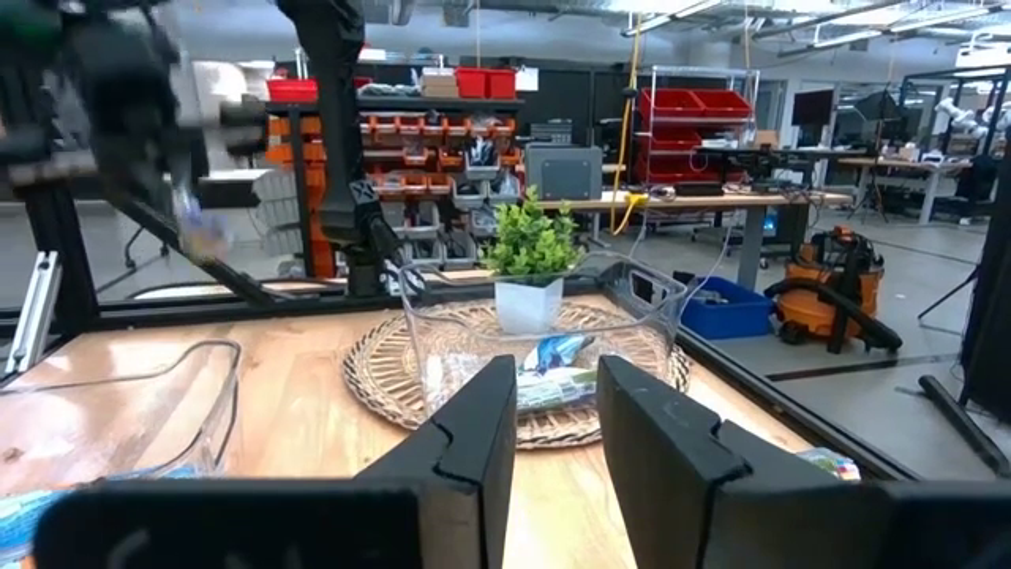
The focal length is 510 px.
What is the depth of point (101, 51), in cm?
34.9
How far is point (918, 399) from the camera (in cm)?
231.8
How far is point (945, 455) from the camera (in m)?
1.924
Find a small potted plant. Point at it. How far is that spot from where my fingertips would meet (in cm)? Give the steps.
Where the fingertips would meet: pixel (557, 373), depth ~ 10.9 cm
Small potted plant: pixel (531, 255), depth ~ 60.2 cm
Forward = object depth - fingertip depth = 60.2 - 10.9 = 49.3 cm
Right of the fingertips ~ 1.7 cm
Down from the fingertips ~ -5.5 cm
Distance = sqrt(forward**2 + right**2 + down**2) = sqrt(49.3**2 + 1.7**2 + (-5.5)**2) = 49.6 cm
